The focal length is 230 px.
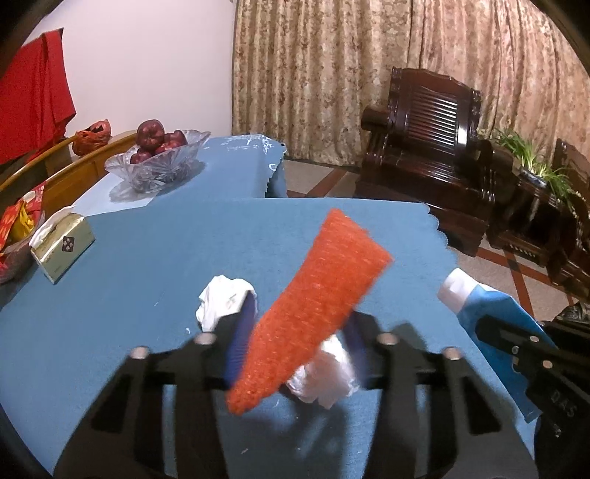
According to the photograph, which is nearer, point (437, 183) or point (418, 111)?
point (437, 183)

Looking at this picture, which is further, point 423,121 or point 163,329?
point 423,121

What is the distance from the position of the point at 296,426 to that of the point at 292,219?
0.810 feet

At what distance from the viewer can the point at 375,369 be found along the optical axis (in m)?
0.06

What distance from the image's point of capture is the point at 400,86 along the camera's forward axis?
1221mm

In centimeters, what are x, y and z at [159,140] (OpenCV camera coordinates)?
(-30.4, -22.6, 39.9)

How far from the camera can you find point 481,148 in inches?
34.11

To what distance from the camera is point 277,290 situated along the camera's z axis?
219 millimetres

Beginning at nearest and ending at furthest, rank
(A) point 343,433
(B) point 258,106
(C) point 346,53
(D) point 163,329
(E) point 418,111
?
1. (A) point 343,433
2. (D) point 163,329
3. (E) point 418,111
4. (C) point 346,53
5. (B) point 258,106

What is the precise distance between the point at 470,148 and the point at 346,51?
49.56 inches

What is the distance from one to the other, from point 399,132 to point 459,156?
47.5 centimetres

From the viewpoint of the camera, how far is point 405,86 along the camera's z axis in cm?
121.1

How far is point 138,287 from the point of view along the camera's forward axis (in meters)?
0.21

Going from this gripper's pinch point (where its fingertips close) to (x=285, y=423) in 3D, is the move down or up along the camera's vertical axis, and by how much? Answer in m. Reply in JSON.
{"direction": "down", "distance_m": 0.093}

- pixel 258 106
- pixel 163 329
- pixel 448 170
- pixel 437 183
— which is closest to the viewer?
pixel 163 329

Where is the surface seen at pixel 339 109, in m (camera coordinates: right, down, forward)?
(0.369, -1.154, 1.720)

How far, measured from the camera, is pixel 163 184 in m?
0.42

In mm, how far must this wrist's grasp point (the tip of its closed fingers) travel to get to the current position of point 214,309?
68

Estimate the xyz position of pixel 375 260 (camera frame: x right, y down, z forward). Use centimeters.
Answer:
(3.1, 0.7, 8.5)

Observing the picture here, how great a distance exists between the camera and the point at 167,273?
23.3 centimetres

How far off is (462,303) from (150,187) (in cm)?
54.3

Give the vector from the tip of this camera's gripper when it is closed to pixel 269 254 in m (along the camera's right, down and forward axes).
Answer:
(-0.031, -0.020, 0.131)

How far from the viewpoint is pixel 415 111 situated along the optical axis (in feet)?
4.15

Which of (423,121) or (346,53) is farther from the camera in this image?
(346,53)

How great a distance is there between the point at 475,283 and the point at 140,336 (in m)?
0.28

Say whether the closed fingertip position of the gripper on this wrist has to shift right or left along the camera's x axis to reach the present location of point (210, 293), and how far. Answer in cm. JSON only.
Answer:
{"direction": "left", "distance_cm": 6.6}

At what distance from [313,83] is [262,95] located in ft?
1.76
